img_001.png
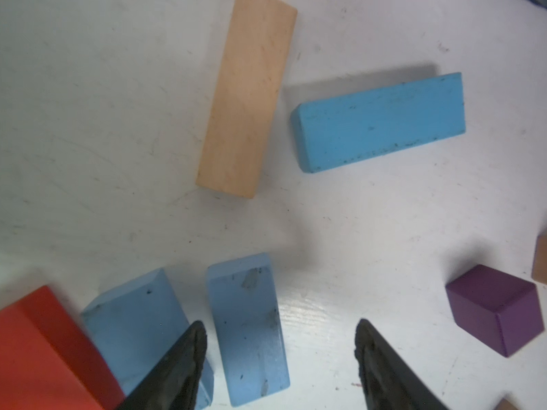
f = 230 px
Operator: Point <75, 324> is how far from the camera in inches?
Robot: 4.1in
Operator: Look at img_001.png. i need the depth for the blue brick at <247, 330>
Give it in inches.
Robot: 4.2in
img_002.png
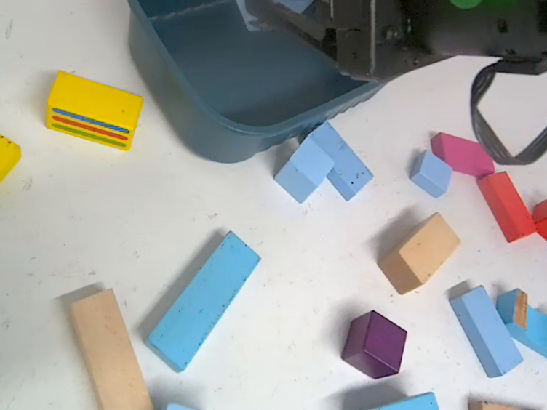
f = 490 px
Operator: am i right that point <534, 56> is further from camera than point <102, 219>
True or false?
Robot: false
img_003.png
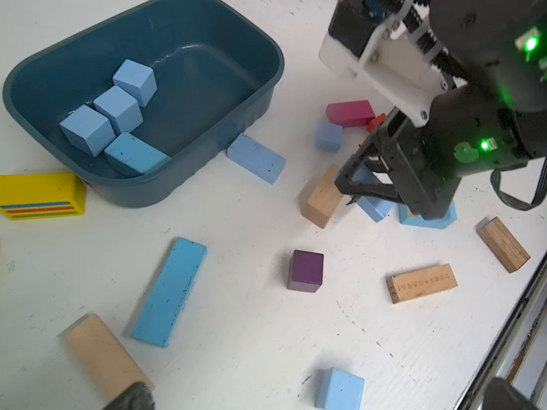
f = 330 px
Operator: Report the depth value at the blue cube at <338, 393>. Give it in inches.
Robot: 10.5in
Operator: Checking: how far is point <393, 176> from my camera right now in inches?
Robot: 9.0in
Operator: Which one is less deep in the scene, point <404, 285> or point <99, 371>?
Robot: point <99, 371>
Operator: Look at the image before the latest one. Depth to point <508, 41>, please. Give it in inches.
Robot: 6.7in
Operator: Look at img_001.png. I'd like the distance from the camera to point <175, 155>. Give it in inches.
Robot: 4.0in
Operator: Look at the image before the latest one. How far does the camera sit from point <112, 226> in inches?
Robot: 12.7in
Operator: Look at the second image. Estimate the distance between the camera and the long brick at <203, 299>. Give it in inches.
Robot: 12.4in
